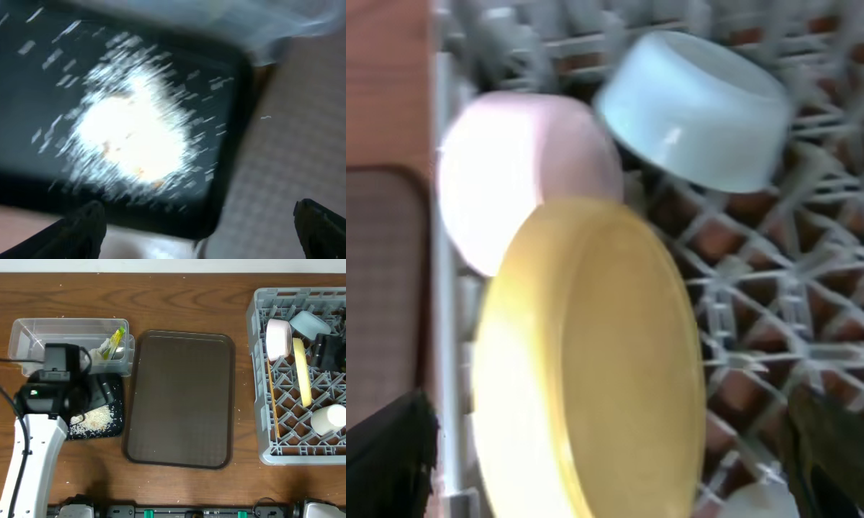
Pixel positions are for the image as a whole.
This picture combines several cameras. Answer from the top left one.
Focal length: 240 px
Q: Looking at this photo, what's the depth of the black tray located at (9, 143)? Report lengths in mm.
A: 228 millimeters
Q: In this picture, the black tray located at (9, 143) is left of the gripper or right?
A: left
